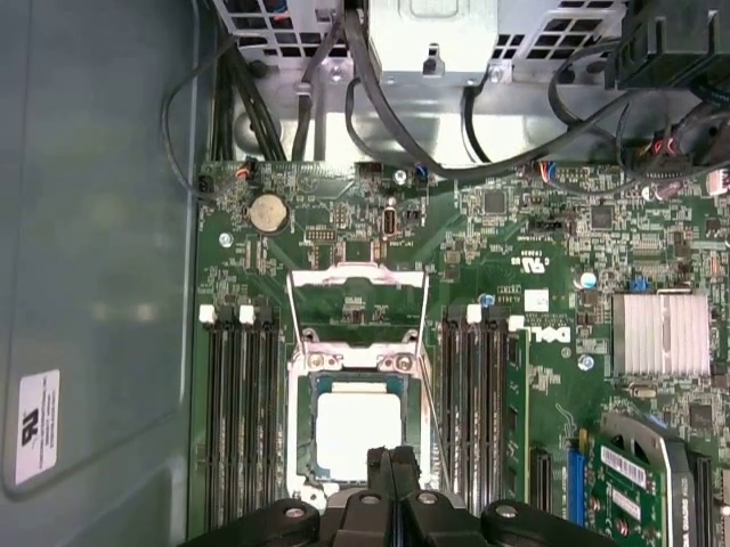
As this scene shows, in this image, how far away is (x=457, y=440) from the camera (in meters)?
0.237

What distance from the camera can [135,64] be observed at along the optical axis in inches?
7.23

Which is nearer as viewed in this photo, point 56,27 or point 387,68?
point 56,27

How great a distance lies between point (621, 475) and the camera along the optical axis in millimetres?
195

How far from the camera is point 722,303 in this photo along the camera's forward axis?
0.241 metres

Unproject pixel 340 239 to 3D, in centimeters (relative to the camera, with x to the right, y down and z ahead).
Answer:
(-1.2, -2.1, 24.6)

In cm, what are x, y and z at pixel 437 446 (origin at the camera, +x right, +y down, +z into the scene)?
(3.9, 8.9, 23.8)

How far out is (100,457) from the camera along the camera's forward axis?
0.544ft

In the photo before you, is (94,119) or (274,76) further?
(274,76)

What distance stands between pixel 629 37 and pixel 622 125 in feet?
0.191

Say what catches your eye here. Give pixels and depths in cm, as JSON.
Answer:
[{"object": "motherboard", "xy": [513, 262], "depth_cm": 24.4}, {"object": "cpu", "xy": [356, 431], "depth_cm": 23.2}]

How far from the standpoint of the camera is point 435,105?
0.264 meters

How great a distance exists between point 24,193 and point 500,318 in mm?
196

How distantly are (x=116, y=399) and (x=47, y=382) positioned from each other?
0.042 metres

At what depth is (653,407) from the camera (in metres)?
0.239

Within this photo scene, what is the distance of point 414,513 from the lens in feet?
0.325

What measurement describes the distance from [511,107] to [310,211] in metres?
0.132

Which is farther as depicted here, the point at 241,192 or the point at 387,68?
the point at 241,192
